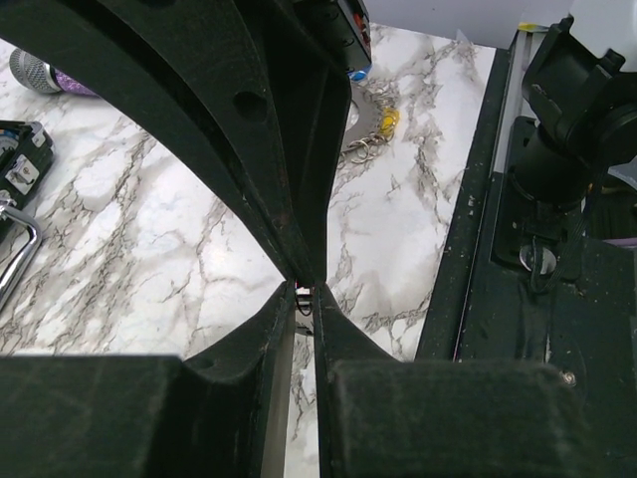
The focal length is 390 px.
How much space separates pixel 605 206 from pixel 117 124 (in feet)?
1.668

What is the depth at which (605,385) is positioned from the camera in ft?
0.894

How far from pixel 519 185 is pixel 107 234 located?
14.89 inches

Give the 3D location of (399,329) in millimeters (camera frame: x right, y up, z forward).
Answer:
(60, -65, 298)

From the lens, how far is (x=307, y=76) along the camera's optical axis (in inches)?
4.90

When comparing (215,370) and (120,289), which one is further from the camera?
(120,289)

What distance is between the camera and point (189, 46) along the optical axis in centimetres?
7.9

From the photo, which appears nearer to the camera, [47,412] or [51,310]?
[47,412]

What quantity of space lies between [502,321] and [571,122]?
151 millimetres

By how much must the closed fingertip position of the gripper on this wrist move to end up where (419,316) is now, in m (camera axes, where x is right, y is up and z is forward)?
(0.083, -0.038, 0.155)

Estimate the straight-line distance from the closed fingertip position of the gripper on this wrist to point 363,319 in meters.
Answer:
0.163

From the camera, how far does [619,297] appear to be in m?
0.311

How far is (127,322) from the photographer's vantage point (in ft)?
0.977

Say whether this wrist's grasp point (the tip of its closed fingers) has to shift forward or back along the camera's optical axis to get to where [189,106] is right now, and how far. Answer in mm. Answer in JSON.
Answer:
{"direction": "back", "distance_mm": 51}

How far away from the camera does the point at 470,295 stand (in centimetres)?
31.7

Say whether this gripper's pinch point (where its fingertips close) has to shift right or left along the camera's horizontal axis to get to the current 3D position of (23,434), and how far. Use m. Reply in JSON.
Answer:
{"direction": "left", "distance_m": 0.017}

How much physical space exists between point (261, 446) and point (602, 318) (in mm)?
331

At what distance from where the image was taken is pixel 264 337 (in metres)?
0.093

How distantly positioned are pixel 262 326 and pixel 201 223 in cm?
27.1

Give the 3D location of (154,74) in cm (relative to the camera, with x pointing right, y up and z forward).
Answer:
(-3.8, 3.9, 8.8)

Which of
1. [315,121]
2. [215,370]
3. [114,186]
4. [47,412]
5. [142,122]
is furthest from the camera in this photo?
[114,186]

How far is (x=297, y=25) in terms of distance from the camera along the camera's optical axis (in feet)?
0.328

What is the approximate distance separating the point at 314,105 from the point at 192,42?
55mm

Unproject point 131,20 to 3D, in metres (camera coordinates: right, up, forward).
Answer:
(-0.036, 0.042, 0.073)

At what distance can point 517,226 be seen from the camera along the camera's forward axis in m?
0.345

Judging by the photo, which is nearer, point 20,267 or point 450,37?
point 20,267

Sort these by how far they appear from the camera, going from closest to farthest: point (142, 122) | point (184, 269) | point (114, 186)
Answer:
point (142, 122), point (184, 269), point (114, 186)
